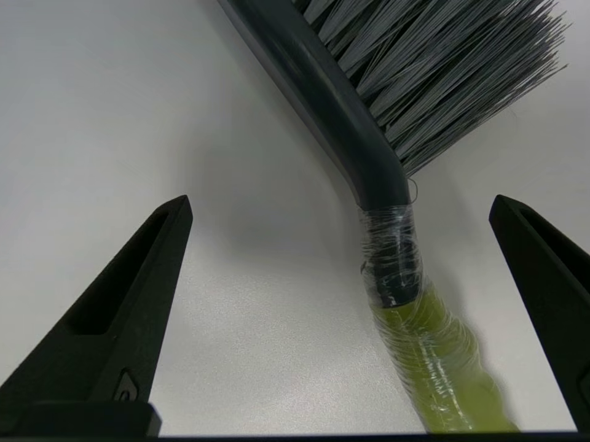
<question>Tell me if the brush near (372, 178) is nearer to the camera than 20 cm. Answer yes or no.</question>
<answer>Yes</answer>
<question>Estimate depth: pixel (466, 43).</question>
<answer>10.8 cm</answer>
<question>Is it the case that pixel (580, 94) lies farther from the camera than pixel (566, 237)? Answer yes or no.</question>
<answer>Yes</answer>
